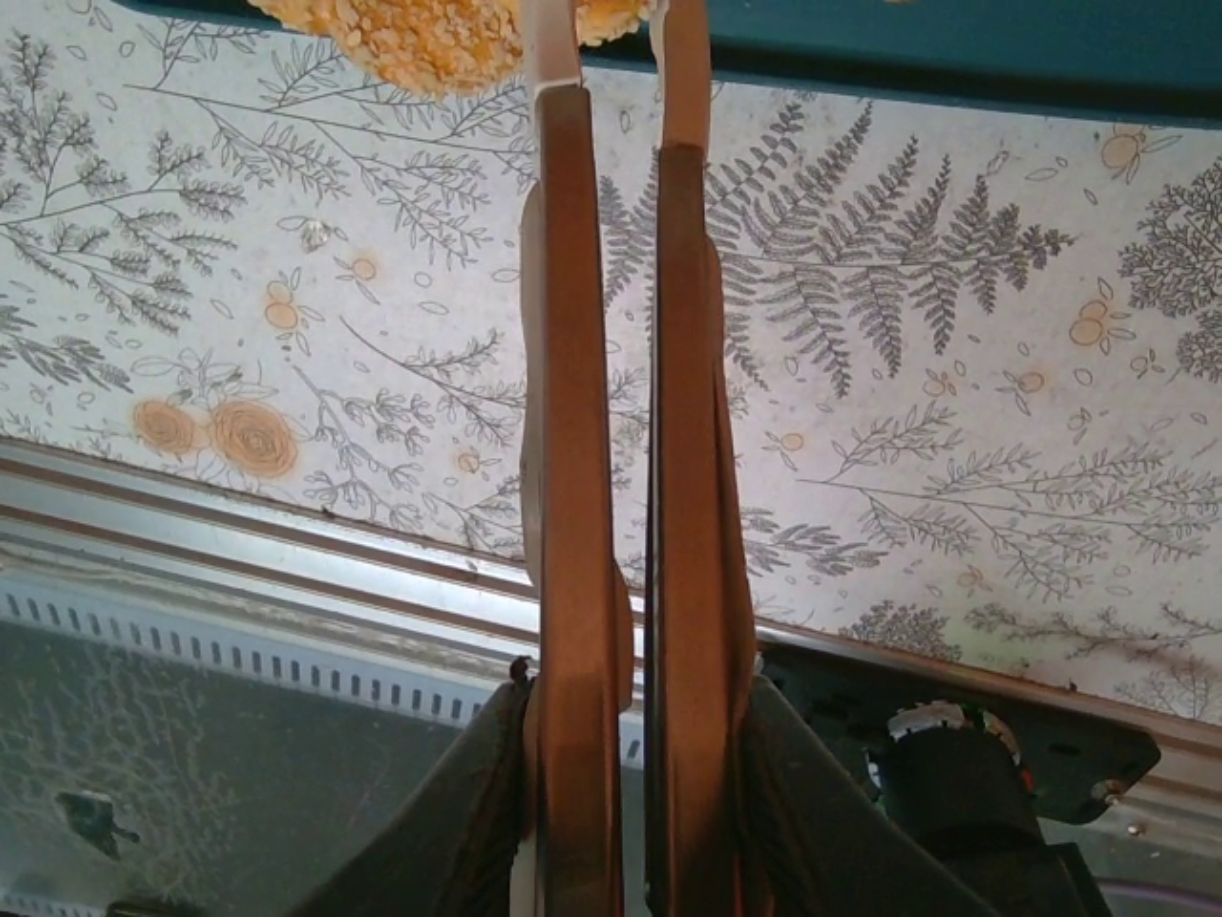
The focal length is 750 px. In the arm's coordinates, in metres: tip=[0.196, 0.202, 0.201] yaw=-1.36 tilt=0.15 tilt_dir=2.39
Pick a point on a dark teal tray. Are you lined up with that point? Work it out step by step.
Dark teal tray: pixel (1075, 58)
Where the gripper would land: (688, 265)
Offset right in the picture ≈ 0.109 m
Offset up in the picture ≈ 0.063 m
Picture right, in the arm's axes = (cos(yaw), sin(yaw)) = (cos(-1.36), sin(-1.36)) = (0.209, -0.978)
Picture up, in the arm's axes = (-sin(yaw), cos(yaw)) = (0.978, 0.209)
Move = offset right × picture right + offset up × picture up = 0.109 × (0.209, -0.978) + 0.063 × (0.978, 0.209) = (0.084, -0.093) m
Goal = tip + move = (0.196, 0.202) + (0.084, -0.093) = (0.280, 0.109) m
Length of the move = √(0.084² + (-0.093)²) = 0.125 m
Lined up (within 0.02 m)? 0.125 ≥ 0.02, so no
